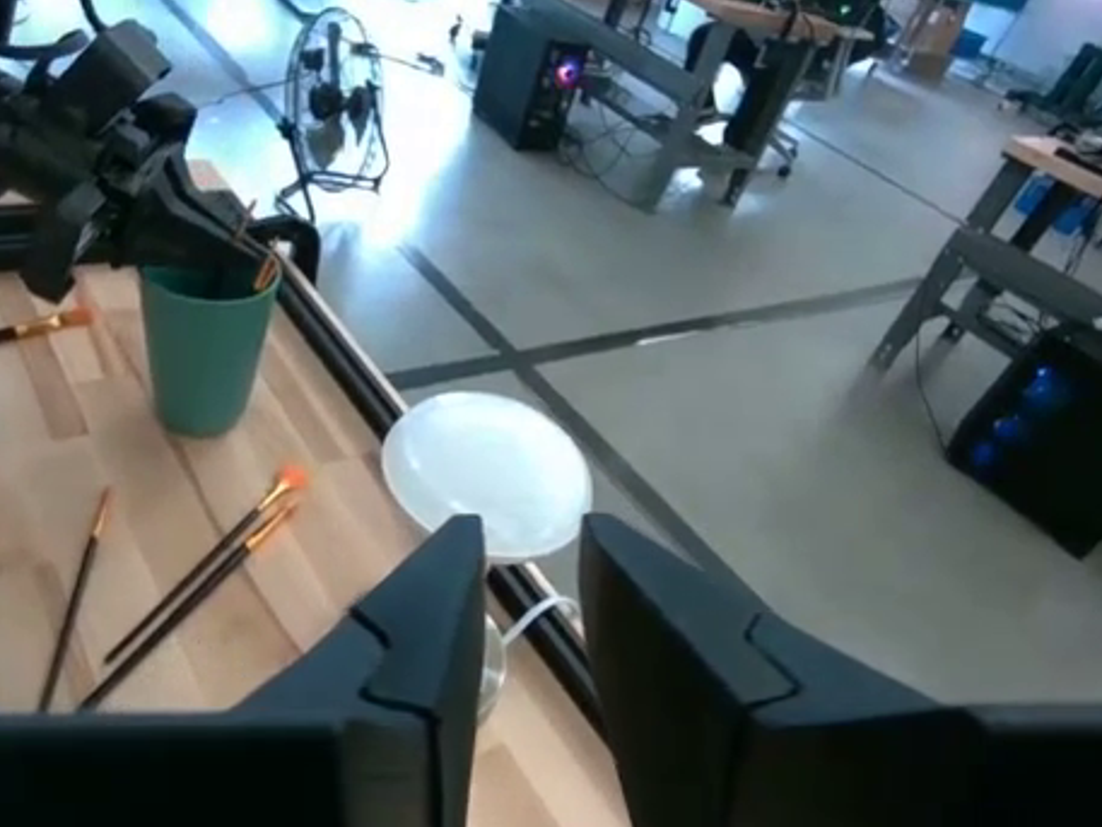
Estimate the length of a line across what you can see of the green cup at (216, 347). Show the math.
Real size ≈ 7.1 cm
Edges: (149, 354), (264, 343)
Size in pixels = √((264 − 149)² + (354 − 343)²) = 116 px
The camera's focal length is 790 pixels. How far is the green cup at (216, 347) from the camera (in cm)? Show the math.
Depth = focal length × real size ÷ size in pixels = 790 × 7.1 ÷ 116 = 48.4 cm
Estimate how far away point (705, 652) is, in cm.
6.7
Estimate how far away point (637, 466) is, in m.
2.043
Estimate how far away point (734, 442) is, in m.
2.237
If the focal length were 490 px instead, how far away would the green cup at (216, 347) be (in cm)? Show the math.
Depth = focal length × real size ÷ size in pixels = 490 × 7.1 ÷ 116 = 30.0 cm
